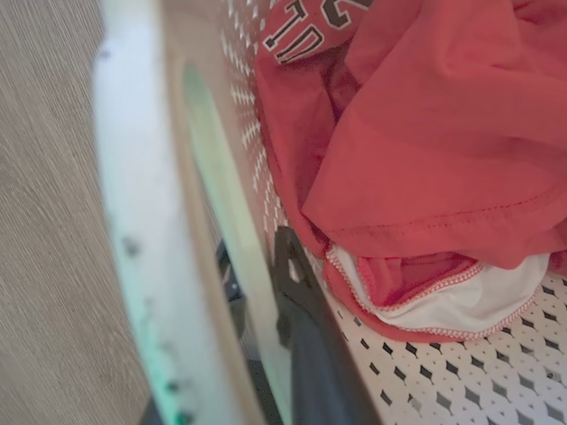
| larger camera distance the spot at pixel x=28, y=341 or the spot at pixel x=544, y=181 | the spot at pixel x=28, y=341 |
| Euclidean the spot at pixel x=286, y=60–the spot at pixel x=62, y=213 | 336 mm |
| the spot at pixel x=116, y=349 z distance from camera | 423 mm |
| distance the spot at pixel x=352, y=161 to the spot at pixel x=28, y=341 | 463 mm |
